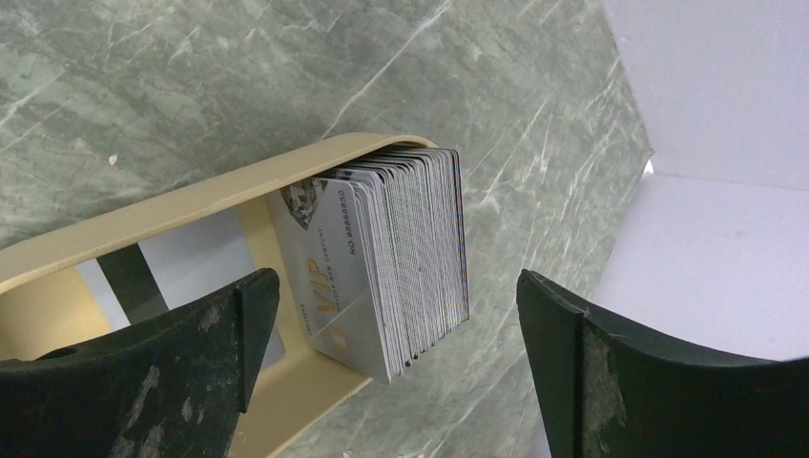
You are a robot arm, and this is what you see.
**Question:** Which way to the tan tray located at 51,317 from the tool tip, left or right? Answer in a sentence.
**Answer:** The side of the gripper that the tan tray located at 51,317 is on is the left.

